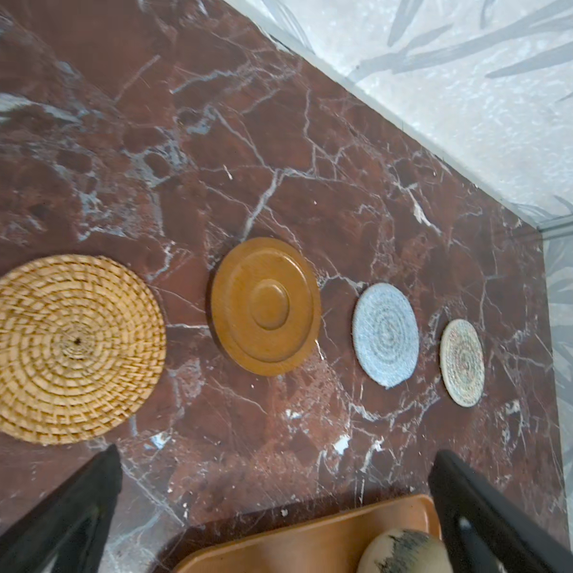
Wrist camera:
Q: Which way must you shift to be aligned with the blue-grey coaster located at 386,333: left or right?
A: Right
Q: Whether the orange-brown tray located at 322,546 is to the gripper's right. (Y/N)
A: Y
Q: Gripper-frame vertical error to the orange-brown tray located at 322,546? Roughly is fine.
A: 0.22m down
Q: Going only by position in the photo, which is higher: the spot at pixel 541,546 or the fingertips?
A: The fingertips
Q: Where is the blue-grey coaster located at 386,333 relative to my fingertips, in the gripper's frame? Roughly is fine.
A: 0.13m right / 0.12m down / 0.23m forward
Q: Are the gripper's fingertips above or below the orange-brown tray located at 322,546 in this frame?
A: Above
